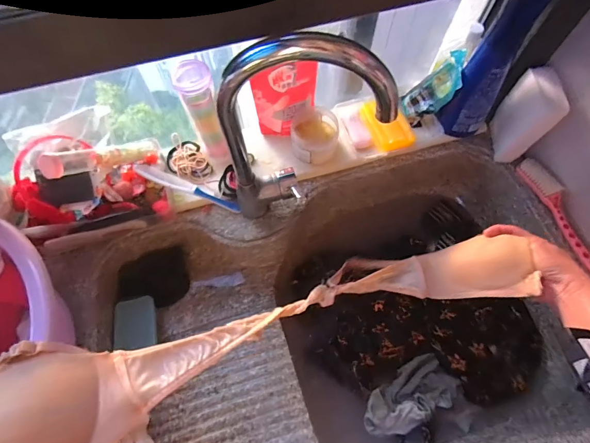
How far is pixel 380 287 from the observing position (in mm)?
563

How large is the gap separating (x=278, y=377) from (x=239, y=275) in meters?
0.208

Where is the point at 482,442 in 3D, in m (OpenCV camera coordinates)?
(0.302, 0.354, 0.557)

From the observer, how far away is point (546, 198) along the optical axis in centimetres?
59.0

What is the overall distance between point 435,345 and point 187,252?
0.507 metres

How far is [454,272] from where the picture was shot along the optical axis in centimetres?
53.0

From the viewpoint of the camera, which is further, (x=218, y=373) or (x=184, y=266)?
(x=184, y=266)

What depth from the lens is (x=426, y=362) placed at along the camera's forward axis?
0.634 m

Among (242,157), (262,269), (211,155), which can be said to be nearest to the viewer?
(242,157)

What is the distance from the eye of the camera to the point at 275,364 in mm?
565

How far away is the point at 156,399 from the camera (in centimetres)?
38.4

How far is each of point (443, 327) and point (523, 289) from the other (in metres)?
0.230

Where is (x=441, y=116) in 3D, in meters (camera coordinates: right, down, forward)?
(0.269, -0.193, 0.638)

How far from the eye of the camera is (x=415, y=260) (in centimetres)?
58.2

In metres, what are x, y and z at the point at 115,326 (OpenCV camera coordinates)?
(-0.306, 0.179, 0.592)

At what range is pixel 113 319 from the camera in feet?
1.964

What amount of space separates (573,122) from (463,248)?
25.7 centimetres

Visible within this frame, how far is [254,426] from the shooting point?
0.524 m

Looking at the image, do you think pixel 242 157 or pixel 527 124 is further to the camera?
pixel 527 124

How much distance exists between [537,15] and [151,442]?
801 millimetres

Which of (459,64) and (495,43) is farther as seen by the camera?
(459,64)

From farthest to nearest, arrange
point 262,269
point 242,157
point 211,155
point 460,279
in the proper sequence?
point 262,269 > point 211,155 > point 460,279 > point 242,157

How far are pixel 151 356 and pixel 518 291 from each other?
1.576 ft
